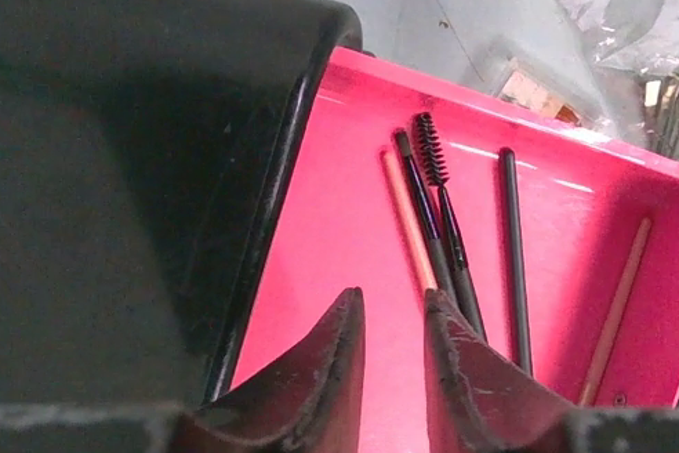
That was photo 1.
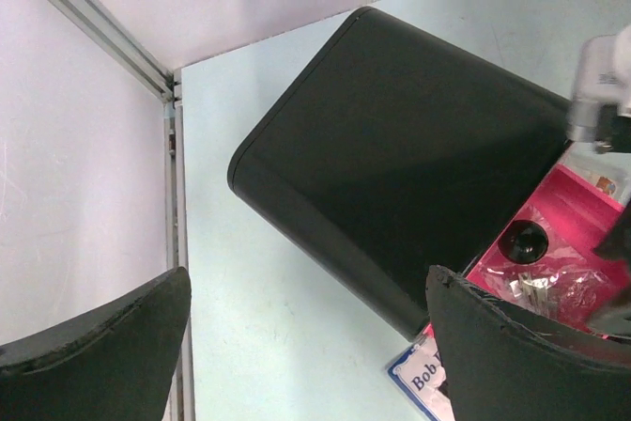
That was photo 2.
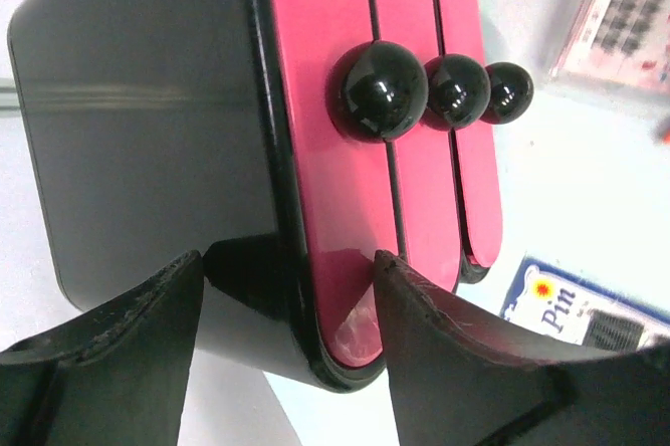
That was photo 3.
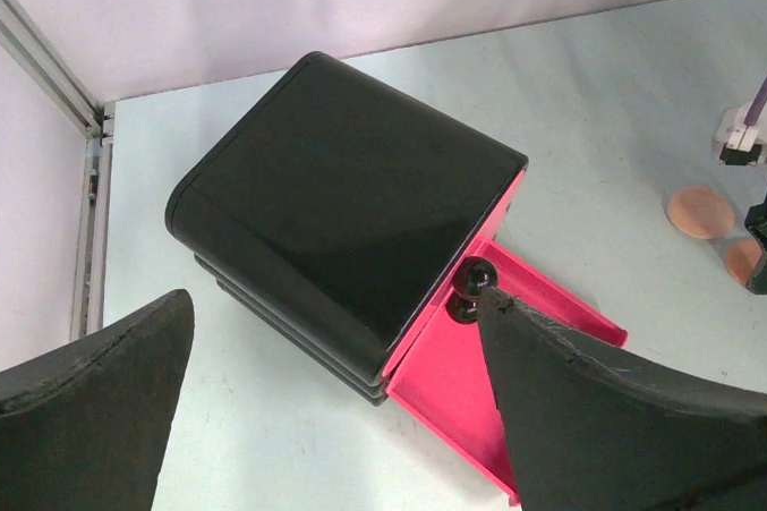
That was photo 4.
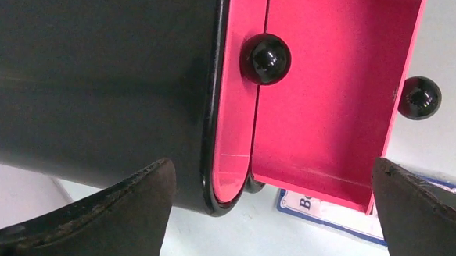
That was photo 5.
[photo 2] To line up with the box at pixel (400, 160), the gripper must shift right.
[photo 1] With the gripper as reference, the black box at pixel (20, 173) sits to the left.
